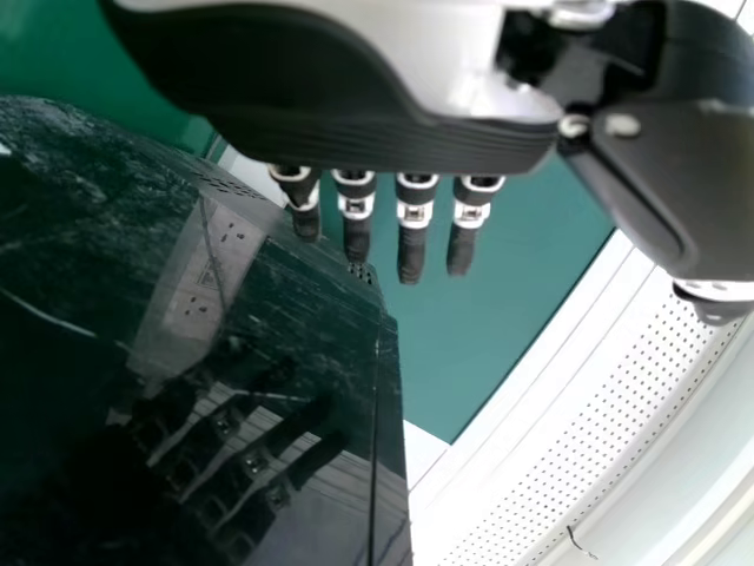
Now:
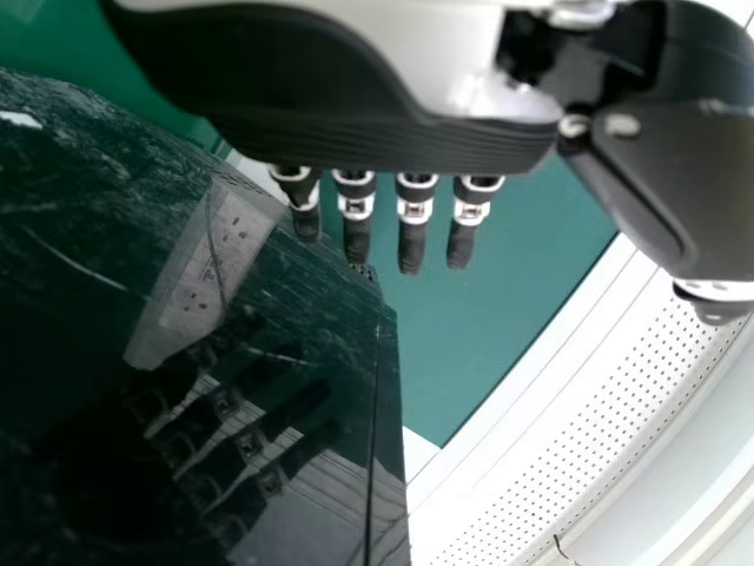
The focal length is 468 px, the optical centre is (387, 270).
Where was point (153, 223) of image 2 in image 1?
[130, 250]
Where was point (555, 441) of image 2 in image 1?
[565, 433]
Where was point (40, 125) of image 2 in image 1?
[9, 151]
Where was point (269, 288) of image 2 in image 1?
[257, 312]
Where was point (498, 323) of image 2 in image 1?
[503, 317]
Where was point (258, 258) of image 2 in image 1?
[247, 277]
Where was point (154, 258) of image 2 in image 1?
[129, 293]
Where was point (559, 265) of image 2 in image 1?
[562, 255]
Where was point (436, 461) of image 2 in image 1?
[445, 459]
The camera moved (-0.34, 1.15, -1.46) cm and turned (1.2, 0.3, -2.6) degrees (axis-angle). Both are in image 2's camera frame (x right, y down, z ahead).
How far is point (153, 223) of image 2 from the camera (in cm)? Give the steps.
Match in image 1: (130, 250)
Lens distortion: too large to triangulate
Estimated depth ≈ 18.5 cm
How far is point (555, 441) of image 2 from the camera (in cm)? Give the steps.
Match in image 1: (565, 433)
Lens distortion: too large to triangulate
Estimated depth ≈ 77.0 cm
